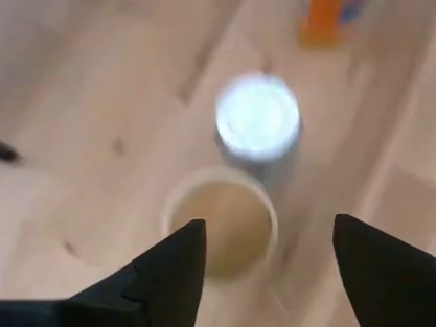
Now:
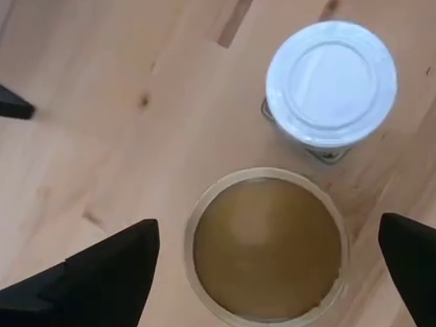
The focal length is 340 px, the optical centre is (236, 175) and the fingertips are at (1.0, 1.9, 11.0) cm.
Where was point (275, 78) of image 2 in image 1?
[223, 113]
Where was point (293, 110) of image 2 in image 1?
[237, 134]
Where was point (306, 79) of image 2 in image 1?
[244, 115]
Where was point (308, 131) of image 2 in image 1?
[248, 149]
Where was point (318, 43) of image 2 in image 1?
[250, 92]
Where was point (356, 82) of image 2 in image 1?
[275, 115]
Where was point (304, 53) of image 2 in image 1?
[240, 98]
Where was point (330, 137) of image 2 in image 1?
[262, 151]
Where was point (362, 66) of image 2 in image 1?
[278, 106]
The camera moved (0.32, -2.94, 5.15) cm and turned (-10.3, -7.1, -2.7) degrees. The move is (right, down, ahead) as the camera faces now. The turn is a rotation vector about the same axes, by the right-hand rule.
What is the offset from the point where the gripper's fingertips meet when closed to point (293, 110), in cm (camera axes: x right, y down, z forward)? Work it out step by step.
Match in image 1: (237, 134)
Lens distortion: small
With the camera's turn undone = (237, 134) rotated by (10.3, 7.1, 2.7) degrees = (284, 70)
Disparity in y = 70 − 110 = -40 px
Pixels from centre = 70 − 175 = -105 px
Depth = (focal length × move down − pixels from centre × move ahead) ÷ disparity = (340 × (-2.94) − (-105) × 5.15) ÷ (-40) = (-999.6 − (-540.75)) ÷ (-40) = -458.85 ÷ (-40) = 11.5 cm
Right of the camera = (x − centre x) × depth ÷ focal length = (293 − 236) × 11.5 ÷ 340 = 1.9 cm
Down from the camera = (y − centre y) × depth ÷ focal length = (110 − 175) × 11.5 ÷ 340 = -2.2 cm
Offset = (right, down, depth) − fingertips = (1.9, -2.2, 11.5) − (1.0, 1.9, 11.0) = (0.9, -4.1, 0.5) cm
Between the fingers? no
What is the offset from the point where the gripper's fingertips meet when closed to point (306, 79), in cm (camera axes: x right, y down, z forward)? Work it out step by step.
Match in image 1: (244, 115)
Lens distortion: small
With the camera's turn undone = (244, 115) rotated by (10.3, 7.1, 2.7) degrees = (293, 50)
Disparity in y = 50 − 79 = -29 px
Pixels from centre = 50 − 175 = -125 px
Depth = (focal length × move down − pixels from centre × move ahead) ÷ disparity = (340 × (-2.94) − (-125) × 5.15) ÷ (-29) = (-999.6 − (-643.75)) ÷ (-29) = -355.85 ÷ (-29) = 12.3 cm
Right of the camera = (x − centre x) × depth ÷ focal length = (306 − 236) × 12.3 ÷ 340 = 2.5 cm
Down from the camera = (y − centre y) × depth ÷ focal length = (79 − 175) × 12.3 ÷ 340 = -3.5 cm
Offset = (right, down, depth) − fingertips = (2.5, -3.5, 12.3) − (1.0, 1.9, 11.0) = (1.5, -5.4, 1.3) cm
Between the fingers? no
